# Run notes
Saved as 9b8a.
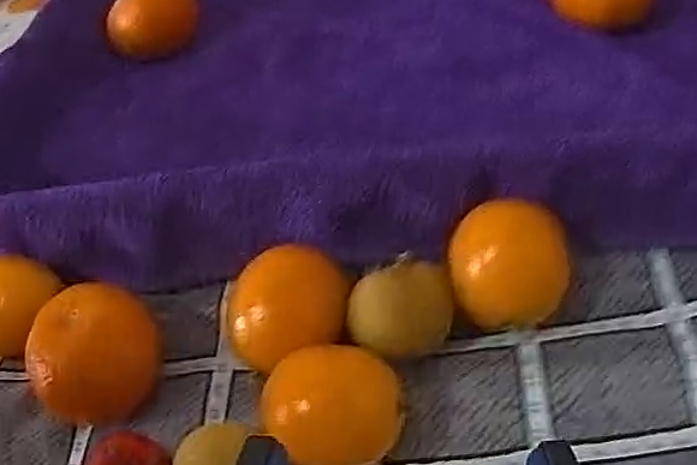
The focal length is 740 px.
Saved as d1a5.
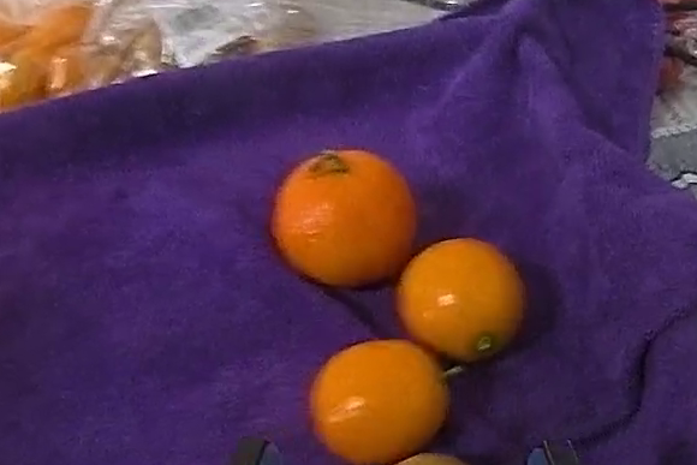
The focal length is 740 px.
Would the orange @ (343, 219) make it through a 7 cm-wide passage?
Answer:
yes
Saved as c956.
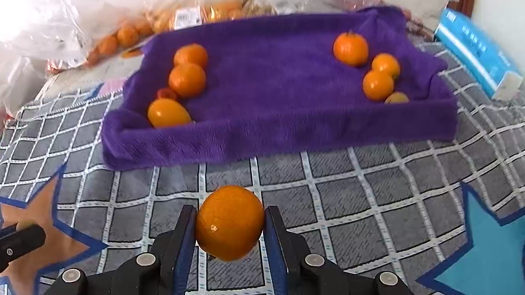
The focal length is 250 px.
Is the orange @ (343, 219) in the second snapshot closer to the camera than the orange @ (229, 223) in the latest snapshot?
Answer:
no
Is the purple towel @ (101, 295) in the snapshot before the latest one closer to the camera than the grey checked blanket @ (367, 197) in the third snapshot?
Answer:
no
